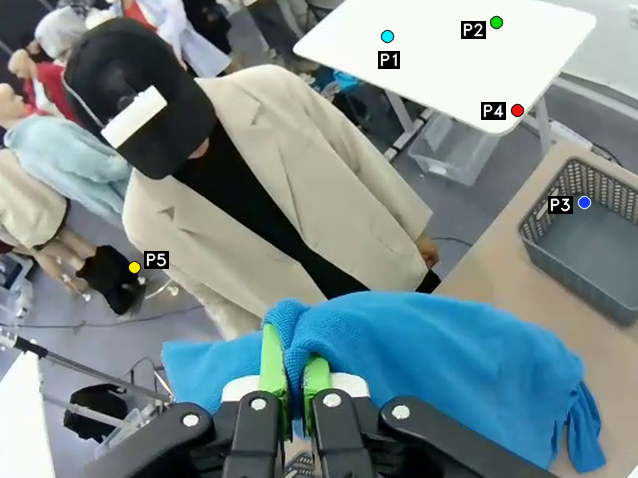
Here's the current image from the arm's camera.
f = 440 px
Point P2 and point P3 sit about 0.8 m from each other.
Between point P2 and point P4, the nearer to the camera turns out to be point P4.
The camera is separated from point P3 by 0.9 m.
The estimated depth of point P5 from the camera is 3.2 m.
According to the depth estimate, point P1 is 1.6 m from the camera.
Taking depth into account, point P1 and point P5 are 2.5 m apart.
